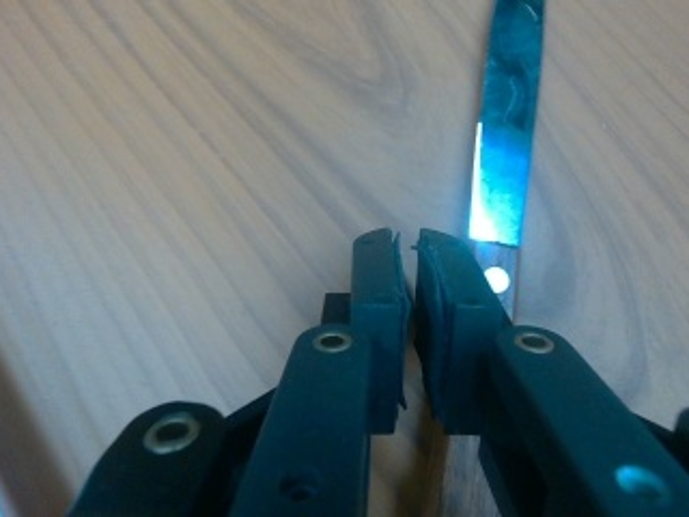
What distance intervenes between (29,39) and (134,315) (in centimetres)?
8.2

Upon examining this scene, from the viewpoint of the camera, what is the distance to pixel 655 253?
0.115 meters

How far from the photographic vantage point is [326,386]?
6.1cm

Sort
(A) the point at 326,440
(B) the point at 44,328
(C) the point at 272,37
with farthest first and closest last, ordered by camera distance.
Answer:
1. (C) the point at 272,37
2. (B) the point at 44,328
3. (A) the point at 326,440

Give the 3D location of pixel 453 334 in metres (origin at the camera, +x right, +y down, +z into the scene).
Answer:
(0.018, 0.012, 0.075)

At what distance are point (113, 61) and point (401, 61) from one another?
0.253 feet

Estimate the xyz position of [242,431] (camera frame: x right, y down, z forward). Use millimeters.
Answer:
(-14, 23, 64)

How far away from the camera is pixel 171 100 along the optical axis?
124 millimetres

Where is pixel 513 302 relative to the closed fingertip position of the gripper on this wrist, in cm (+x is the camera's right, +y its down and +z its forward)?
(2.6, 0.4, -0.2)

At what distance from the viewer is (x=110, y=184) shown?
117 mm

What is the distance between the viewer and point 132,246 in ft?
0.371

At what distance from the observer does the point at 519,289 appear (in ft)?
0.366

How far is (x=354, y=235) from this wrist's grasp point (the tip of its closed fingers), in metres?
0.017

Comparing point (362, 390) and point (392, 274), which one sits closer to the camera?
point (362, 390)

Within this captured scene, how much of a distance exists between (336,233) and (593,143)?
2.90 inches

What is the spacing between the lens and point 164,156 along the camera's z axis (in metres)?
0.119

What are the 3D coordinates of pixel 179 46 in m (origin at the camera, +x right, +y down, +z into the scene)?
(-0.044, -0.057, 0.128)

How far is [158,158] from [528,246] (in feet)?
0.312

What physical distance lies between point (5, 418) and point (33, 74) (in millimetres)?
85

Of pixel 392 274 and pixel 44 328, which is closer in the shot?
pixel 392 274

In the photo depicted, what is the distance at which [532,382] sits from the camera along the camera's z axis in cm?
6.1

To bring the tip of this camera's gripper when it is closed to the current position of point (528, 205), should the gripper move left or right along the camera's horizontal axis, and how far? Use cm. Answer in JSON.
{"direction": "right", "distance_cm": 3.3}

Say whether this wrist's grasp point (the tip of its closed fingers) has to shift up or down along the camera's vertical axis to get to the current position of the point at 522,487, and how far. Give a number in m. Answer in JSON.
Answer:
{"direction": "down", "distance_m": 0.026}

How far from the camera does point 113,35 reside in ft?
0.422

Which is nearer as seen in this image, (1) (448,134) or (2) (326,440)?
(2) (326,440)

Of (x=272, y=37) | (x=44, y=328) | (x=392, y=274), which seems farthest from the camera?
(x=272, y=37)
